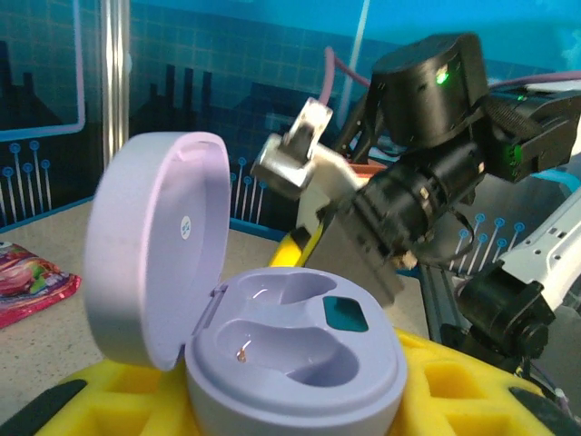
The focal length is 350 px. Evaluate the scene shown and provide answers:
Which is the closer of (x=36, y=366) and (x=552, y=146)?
(x=552, y=146)

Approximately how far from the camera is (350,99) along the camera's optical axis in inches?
26.75

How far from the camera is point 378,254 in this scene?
0.670 feet

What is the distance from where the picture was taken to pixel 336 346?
6.1 cm

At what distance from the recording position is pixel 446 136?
23.9 centimetres

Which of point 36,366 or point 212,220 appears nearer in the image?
point 212,220

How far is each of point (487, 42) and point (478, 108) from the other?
0.465 meters

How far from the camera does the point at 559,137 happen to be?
0.251 m

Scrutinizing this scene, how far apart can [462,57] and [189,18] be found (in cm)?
64.6

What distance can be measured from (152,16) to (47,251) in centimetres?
50.6

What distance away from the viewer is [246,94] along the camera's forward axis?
0.727 m

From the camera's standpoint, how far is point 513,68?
60.1cm

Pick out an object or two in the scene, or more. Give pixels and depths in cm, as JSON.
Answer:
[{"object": "lilac charging case", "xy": [292, 364], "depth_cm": 6.3}]

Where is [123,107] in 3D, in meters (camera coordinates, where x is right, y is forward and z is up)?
(-0.378, 0.793, 0.248)

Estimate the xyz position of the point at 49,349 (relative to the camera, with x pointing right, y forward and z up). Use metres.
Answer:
(-0.265, 0.385, -0.145)

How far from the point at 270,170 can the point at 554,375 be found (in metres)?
0.518

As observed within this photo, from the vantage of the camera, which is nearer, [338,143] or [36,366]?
[36,366]

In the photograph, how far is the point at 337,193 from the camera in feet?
0.842
